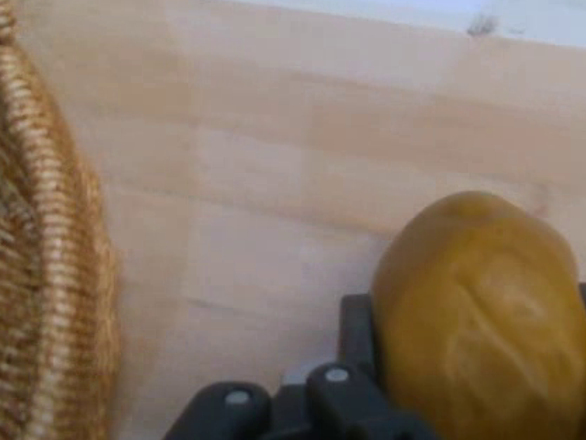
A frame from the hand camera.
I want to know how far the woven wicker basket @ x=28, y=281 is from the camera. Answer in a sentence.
Relative to the camera, the woven wicker basket @ x=28, y=281 sits at a depth of 11 inches.
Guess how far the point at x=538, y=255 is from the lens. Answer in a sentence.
The depth of the point at x=538, y=255 is 7 inches.
